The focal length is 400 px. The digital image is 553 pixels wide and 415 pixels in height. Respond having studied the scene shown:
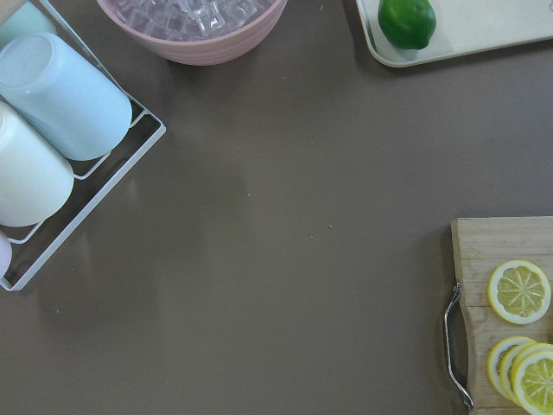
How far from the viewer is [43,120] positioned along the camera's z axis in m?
0.298

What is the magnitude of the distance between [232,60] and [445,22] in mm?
245

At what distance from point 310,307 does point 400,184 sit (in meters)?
0.158

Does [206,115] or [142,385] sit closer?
[142,385]

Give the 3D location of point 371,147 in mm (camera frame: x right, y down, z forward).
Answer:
(102, -66, 429)

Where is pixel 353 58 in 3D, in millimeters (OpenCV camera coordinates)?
(87, -169, 449)

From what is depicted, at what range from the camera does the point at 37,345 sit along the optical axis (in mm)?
396

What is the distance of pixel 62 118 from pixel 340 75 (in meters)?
0.285

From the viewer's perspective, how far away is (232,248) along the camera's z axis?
411mm

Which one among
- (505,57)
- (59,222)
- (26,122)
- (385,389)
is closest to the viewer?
(26,122)

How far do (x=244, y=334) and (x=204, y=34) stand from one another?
0.958 feet

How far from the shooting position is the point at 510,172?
0.419 metres

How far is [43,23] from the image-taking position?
342 millimetres

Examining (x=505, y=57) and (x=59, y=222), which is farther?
(x=505, y=57)

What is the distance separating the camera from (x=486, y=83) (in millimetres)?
440

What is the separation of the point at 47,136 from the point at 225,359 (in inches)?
9.94

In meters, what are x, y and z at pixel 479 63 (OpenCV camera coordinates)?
(0.226, -0.162, 0.444)

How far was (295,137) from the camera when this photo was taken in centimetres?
43.3

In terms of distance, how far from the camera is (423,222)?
0.411 metres

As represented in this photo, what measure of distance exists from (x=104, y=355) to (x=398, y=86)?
16.29 inches

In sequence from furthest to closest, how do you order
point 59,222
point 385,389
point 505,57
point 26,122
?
point 505,57 > point 59,222 > point 385,389 > point 26,122

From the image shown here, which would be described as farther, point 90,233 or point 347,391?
point 90,233

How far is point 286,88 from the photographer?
1.458 feet
